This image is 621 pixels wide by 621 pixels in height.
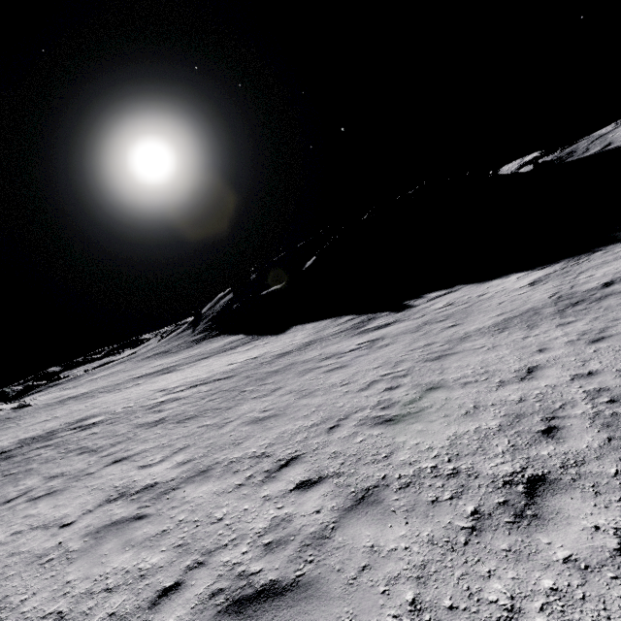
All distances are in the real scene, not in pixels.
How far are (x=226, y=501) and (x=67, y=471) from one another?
762 cm

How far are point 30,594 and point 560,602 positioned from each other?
22.6 feet

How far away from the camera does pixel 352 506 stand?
4.48 meters

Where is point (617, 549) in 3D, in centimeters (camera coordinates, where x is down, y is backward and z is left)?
(224, -291, -288)

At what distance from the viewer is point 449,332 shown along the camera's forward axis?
42.1 ft

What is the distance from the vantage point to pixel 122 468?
28.4 feet

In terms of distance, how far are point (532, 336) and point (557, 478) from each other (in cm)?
676

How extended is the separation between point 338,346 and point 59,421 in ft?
58.0

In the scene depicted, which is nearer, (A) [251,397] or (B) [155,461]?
(B) [155,461]

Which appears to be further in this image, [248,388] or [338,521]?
[248,388]

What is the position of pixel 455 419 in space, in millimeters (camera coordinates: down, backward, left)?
(2120, -6031, -2818)

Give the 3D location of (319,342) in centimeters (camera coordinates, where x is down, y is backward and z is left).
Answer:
(204, -2011, -60)

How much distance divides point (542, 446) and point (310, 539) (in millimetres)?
3582

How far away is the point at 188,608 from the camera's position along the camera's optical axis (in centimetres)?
362

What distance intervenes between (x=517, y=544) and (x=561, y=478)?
1.24 metres

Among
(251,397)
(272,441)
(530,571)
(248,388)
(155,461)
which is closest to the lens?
(530,571)

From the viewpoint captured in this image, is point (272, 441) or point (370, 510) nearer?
point (370, 510)

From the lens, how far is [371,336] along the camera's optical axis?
16.9m

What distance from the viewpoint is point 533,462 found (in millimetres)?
4309

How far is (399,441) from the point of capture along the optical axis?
5.84 meters

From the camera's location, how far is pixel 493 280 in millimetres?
19594

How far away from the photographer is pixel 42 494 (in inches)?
333

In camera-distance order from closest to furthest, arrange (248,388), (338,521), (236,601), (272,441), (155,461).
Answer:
(236,601) < (338,521) < (272,441) < (155,461) < (248,388)
